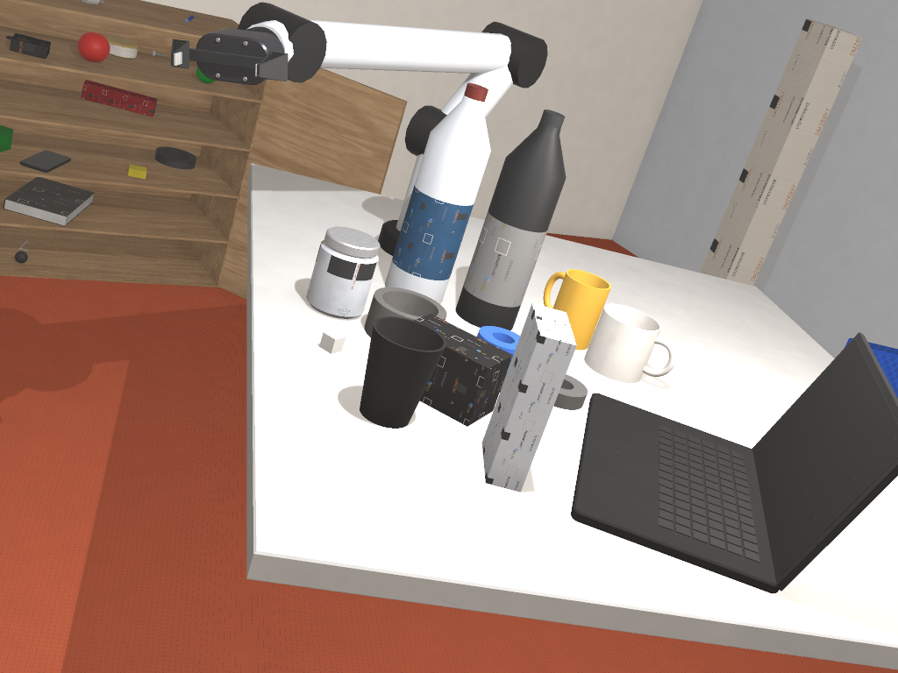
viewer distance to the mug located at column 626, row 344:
4.9 feet
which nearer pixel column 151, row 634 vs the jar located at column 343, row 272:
the jar located at column 343, row 272
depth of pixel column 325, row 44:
4.7 feet
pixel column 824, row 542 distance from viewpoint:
3.5 feet
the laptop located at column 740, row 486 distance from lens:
4.2 feet
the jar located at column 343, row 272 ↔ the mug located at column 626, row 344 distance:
1.3 feet
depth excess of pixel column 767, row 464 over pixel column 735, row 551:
0.6 feet
